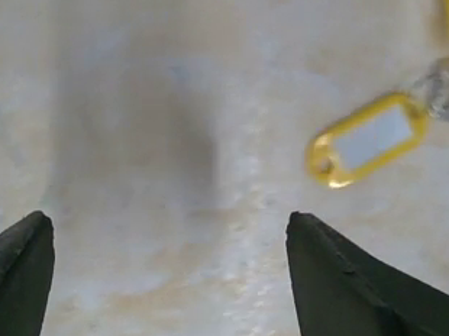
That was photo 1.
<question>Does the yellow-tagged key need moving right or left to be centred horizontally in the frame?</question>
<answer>left</answer>
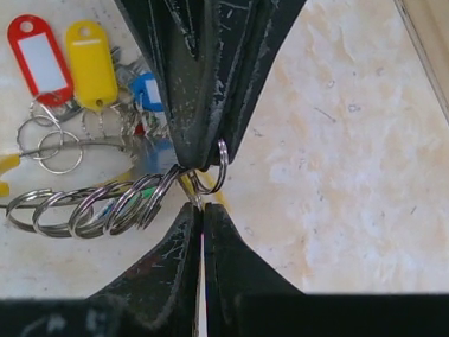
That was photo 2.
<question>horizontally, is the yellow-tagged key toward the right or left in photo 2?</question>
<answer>left</answer>
